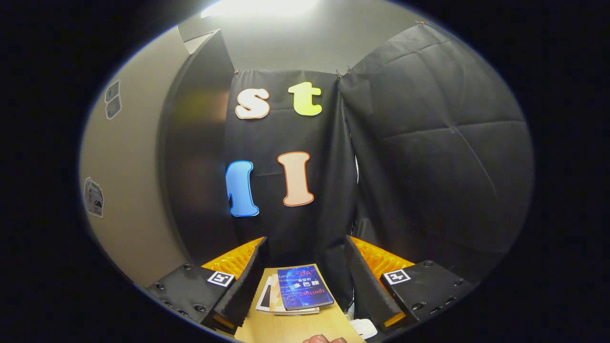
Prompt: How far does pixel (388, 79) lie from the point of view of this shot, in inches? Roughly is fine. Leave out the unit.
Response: 17

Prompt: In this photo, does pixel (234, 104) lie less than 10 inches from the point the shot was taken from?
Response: no

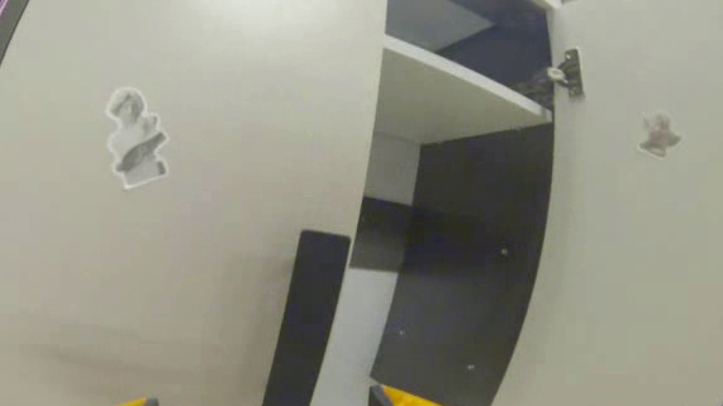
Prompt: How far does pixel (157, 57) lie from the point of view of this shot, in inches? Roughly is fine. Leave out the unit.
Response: 8

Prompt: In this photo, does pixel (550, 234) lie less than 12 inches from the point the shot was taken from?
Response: no

